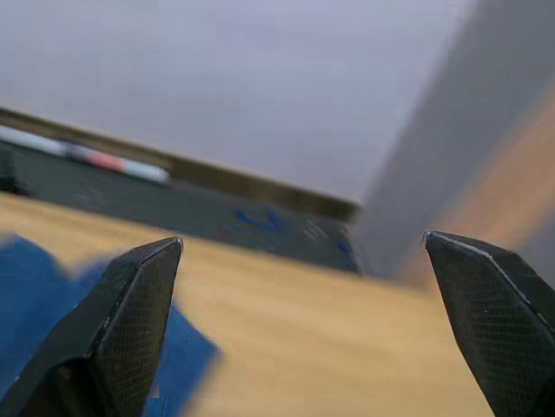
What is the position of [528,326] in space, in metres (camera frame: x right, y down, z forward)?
(0.045, 0.021, 0.063)

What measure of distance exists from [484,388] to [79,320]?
0.083 m

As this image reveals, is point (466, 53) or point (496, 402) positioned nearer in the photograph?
point (496, 402)

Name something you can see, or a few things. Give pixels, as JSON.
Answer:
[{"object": "blue sock", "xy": [39, 310]}]

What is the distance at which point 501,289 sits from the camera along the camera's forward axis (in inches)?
2.81

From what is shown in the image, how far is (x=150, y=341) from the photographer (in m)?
0.079

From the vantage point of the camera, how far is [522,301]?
6.5 centimetres

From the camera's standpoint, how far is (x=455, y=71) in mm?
832

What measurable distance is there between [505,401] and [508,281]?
0.90 inches

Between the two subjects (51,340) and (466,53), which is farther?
(466,53)

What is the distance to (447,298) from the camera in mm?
92

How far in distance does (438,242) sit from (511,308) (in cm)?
3.0

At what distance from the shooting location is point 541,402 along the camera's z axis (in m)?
0.063

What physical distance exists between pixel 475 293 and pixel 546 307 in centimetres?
1.7

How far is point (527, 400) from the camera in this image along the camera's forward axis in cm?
6.4

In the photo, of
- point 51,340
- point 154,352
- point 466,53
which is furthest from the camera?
point 466,53

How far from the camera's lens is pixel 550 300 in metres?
0.065

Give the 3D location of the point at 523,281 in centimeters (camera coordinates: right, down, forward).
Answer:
(4.9, 1.4, 6.9)
